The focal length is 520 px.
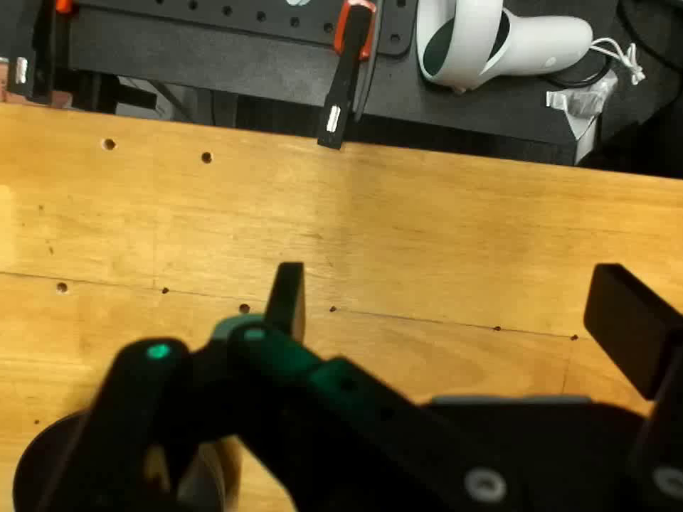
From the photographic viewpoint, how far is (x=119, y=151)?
44.6 centimetres

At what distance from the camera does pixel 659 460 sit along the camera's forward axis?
0.229 feet

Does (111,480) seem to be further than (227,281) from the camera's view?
No

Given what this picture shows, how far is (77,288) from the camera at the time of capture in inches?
18.33

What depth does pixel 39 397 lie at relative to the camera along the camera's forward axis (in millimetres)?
482

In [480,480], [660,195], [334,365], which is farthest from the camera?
[660,195]

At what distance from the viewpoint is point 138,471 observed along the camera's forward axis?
7.7 centimetres

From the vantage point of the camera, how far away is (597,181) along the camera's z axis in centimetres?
42.8

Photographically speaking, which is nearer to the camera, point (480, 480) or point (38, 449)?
point (480, 480)

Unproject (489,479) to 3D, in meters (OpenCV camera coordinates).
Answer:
(0.019, 0.029, 0.067)

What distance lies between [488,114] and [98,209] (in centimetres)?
39.5

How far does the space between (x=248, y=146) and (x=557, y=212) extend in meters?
0.264

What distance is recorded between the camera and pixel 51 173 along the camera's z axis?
0.452 m

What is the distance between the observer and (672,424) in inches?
3.04

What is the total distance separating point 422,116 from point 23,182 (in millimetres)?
384

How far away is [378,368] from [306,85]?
0.288 meters

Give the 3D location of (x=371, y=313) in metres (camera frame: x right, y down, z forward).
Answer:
(0.027, 0.050, 0.454)

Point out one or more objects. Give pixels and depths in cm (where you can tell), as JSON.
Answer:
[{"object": "bowl", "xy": [43, 462], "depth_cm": 44.2}, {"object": "white controller", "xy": [531, 47]}, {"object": "clamp", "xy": [341, 92], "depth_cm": 43.8}]
